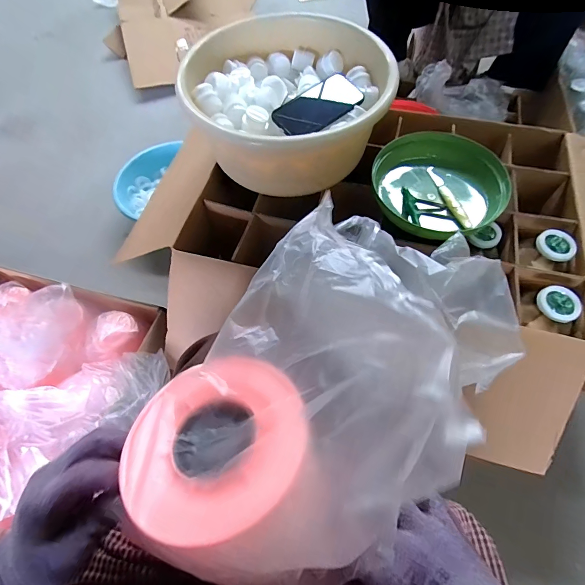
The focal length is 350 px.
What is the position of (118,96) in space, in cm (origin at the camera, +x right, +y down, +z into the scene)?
(-82.3, -92.6, 164.2)

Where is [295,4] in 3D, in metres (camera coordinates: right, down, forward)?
(0.013, -1.552, 1.880)

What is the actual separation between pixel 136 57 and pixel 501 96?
1441mm

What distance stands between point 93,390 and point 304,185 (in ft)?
1.599

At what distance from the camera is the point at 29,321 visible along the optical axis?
64.5cm

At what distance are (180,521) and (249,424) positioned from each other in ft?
0.217

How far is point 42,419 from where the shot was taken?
0.554 metres

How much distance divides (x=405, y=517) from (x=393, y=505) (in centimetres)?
13.0

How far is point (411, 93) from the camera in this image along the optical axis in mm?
1093

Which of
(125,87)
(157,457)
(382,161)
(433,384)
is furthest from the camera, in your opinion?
(125,87)

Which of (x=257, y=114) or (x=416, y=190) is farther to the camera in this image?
(x=416, y=190)

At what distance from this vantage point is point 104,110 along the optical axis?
1606 mm

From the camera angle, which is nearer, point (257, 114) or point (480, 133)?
point (257, 114)

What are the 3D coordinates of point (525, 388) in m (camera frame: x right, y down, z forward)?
(0.383, 0.158, 0.578)

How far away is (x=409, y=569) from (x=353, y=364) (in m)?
0.166

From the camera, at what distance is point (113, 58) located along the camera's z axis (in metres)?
1.702

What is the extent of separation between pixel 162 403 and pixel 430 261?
0.310m

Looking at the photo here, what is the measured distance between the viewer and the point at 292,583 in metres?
0.247

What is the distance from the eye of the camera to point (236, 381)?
25.0cm

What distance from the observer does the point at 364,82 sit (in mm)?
615

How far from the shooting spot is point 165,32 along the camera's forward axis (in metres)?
1.530

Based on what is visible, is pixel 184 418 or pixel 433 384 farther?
pixel 184 418

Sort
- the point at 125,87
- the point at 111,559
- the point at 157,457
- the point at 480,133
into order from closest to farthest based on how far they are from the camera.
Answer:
the point at 157,457, the point at 111,559, the point at 480,133, the point at 125,87
